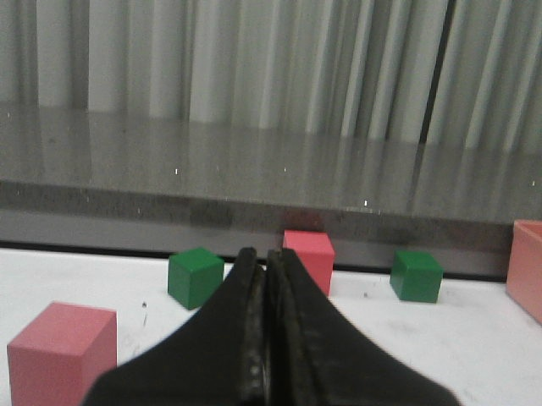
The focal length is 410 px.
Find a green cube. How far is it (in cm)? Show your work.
Location: (417, 272)
Opposite edges: (391, 274), (441, 279)
Apparent size = sqrt((441 - 391)^2 + (279 - 274)^2) = 50 px
Real size ≈ 6.3 cm
Distance = focal length * real size / apparent size = 410 * 6.3 / 50 = 51.7 cm
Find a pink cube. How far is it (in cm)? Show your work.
Location: (57, 357)
Opposite edges: (8, 353), (116, 353)
Apparent size = 116 - 8 = 108 px
Real size ≈ 8.5 cm
Distance = focal length * real size / apparent size = 410 * 8.5 / 108 = 32.3 cm
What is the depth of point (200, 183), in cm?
62.8
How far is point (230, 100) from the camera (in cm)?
119.5
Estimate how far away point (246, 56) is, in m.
1.17
